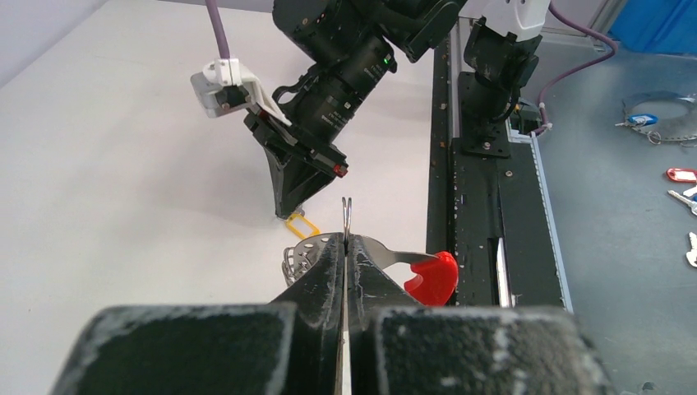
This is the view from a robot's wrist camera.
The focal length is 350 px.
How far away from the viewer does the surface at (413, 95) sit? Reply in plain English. I'd say 60.1 cm.
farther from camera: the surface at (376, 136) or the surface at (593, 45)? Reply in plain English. It would be the surface at (593, 45).
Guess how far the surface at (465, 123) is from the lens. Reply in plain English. Its depth is about 54.4 cm.
